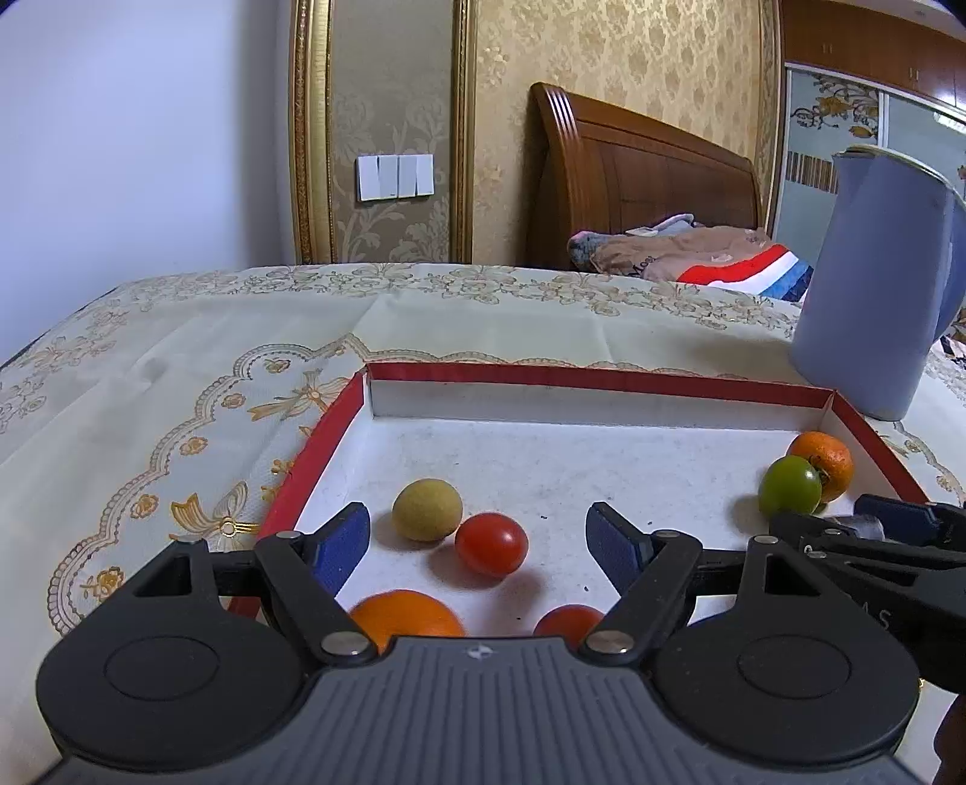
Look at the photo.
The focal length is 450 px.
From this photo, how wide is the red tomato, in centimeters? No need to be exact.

I'd put it at 3 cm.

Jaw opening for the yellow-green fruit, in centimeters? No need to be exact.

Around 3 cm across.

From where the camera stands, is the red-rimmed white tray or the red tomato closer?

The red tomato sits closer.

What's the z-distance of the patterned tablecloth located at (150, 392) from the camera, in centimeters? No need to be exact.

It's roughly 28 cm from the lens.

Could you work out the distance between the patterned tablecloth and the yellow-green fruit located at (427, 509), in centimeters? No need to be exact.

Best guess: 25 cm.

